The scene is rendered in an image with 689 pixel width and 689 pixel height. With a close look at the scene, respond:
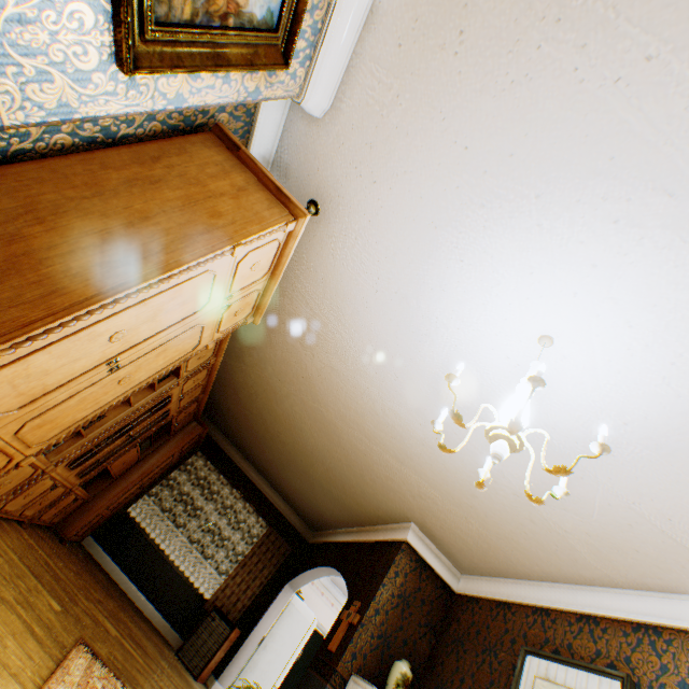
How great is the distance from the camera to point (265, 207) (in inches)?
90.9

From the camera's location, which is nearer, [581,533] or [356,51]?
[356,51]

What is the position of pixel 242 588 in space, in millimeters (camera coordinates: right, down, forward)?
(-2153, 5159, 7289)

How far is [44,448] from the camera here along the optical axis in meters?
2.26

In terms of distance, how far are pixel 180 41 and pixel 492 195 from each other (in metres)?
1.85

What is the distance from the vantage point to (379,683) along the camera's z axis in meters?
4.20

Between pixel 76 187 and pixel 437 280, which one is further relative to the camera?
pixel 437 280

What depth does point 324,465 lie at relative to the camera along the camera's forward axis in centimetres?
596

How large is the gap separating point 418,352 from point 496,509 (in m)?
2.10

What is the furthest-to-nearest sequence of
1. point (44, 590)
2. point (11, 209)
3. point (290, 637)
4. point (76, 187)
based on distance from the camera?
point (290, 637), point (44, 590), point (76, 187), point (11, 209)

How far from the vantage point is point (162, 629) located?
6531 mm

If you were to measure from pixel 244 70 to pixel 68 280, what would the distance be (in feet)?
4.57

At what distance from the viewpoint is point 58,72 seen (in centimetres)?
132

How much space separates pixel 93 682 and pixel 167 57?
387cm

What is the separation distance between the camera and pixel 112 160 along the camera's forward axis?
195cm

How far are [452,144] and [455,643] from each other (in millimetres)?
5616

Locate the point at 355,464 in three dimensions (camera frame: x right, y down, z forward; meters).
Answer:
(0.17, 1.83, 5.26)

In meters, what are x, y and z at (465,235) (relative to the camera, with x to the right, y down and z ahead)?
(0.86, -0.78, 2.45)

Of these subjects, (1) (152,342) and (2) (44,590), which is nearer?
(1) (152,342)

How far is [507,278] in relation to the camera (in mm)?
2436

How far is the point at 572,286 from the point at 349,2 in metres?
2.18

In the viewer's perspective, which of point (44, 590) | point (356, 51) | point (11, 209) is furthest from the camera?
point (44, 590)

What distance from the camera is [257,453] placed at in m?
7.75
